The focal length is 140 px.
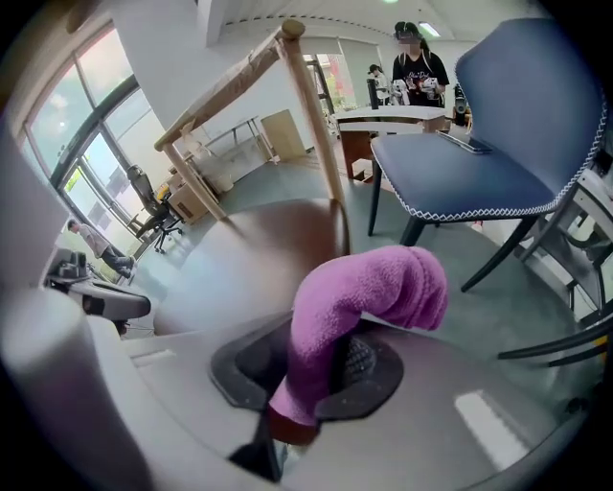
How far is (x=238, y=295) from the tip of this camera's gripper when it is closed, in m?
0.123

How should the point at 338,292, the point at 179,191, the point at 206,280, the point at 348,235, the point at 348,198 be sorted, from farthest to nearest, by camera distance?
1. the point at 179,191
2. the point at 348,198
3. the point at 206,280
4. the point at 348,235
5. the point at 338,292

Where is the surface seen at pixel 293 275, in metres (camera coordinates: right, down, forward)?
(-0.020, 0.040, 0.177)

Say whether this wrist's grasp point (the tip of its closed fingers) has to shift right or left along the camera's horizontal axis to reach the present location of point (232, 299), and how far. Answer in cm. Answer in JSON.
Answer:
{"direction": "left", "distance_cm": 10.2}

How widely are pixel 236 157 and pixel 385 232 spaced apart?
95.58 inches

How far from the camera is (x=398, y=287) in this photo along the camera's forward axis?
0.067 m

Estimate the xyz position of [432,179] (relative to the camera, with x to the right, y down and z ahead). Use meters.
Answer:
(0.209, -0.109, 0.191)

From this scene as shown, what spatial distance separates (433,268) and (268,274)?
179mm

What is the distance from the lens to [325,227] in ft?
0.691

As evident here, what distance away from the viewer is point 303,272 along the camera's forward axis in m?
0.175

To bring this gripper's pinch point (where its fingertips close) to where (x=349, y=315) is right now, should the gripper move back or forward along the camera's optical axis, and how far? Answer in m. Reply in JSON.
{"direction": "back", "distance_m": 0.040}

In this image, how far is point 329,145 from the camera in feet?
0.607

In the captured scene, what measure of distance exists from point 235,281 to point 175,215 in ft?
8.687

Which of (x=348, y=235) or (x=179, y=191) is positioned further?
(x=179, y=191)

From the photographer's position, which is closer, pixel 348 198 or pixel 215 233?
pixel 215 233

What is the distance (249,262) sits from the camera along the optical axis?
0.714 ft

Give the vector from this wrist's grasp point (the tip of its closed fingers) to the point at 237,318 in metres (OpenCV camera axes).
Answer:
(-0.086, 0.043, 0.056)

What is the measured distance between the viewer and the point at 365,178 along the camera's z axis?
1.197 m

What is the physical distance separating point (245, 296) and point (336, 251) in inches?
5.29

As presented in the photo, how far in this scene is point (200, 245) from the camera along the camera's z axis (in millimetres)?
316

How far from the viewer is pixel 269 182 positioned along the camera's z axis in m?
1.646

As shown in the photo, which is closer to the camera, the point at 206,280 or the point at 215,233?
the point at 206,280

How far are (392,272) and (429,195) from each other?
0.197 m

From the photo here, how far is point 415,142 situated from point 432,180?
0.672 ft

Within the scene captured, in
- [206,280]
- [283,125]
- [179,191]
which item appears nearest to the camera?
[206,280]

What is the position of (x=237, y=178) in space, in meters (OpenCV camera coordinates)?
(-1.214, -1.086, 2.158)

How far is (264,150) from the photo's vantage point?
2152 mm
